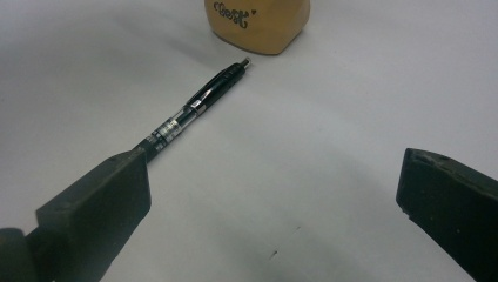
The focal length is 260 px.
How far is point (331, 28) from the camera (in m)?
0.220
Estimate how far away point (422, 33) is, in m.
0.209
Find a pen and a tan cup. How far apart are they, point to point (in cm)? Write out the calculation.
Pen: at (157, 140), depth ≈ 15.8 cm
Tan cup: at (258, 25), depth ≈ 18.1 cm
Difference in the image plane ≈ 10.4 cm
Depth difference = 18.1 − 15.8 = 2.3 cm
Straight-line distance = √(difference in the image plane² + depth difference²) = √(10.4² + 2.3²) = 10.7 cm
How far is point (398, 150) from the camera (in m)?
0.154
